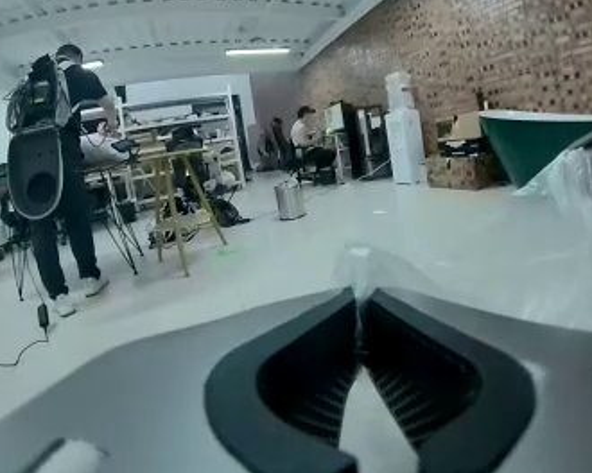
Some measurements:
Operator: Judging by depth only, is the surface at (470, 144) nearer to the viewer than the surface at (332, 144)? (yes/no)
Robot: Yes.
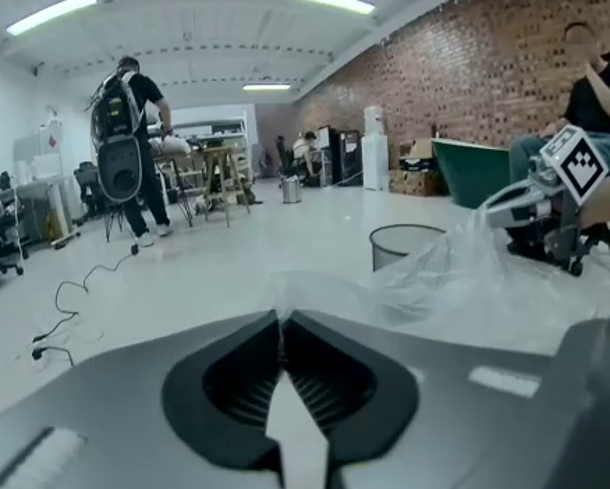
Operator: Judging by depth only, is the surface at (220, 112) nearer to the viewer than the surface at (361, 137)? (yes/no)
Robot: No.
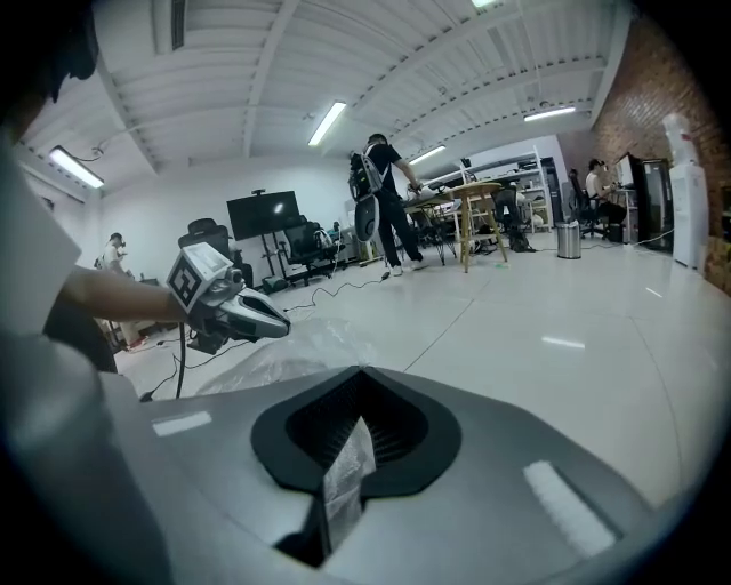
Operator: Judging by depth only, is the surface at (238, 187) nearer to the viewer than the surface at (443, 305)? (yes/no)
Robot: No.
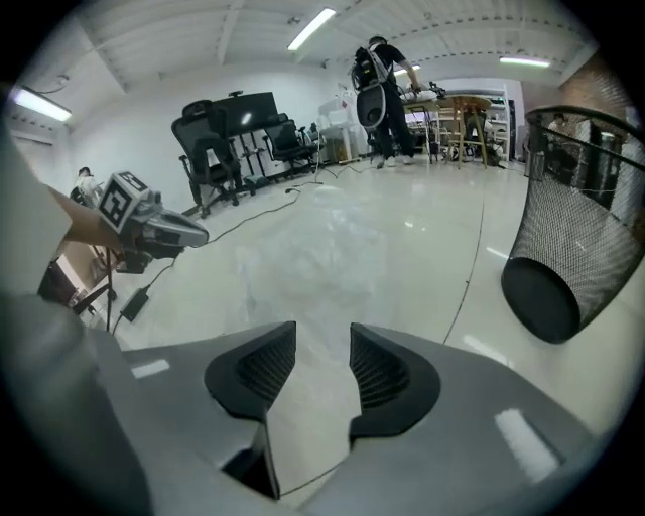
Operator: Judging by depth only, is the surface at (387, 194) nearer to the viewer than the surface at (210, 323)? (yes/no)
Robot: No.
